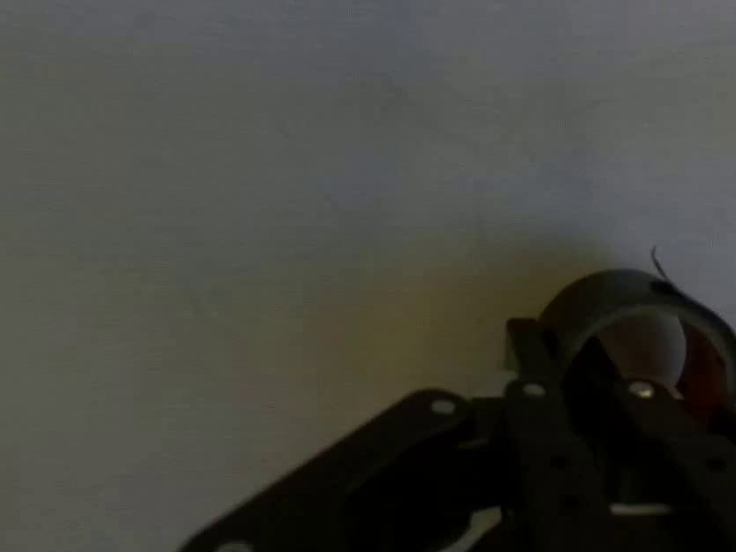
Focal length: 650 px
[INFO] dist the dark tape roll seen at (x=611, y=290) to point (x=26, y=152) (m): 0.16
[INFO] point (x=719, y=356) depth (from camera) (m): 0.15
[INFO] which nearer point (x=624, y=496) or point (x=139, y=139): point (x=624, y=496)
